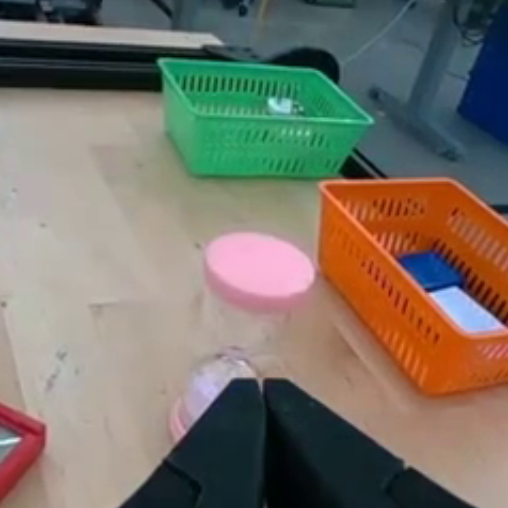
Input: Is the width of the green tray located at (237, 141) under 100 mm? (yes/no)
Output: No.
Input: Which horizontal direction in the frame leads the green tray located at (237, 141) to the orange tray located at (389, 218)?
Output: Right.
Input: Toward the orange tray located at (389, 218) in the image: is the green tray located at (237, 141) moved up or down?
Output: Down.
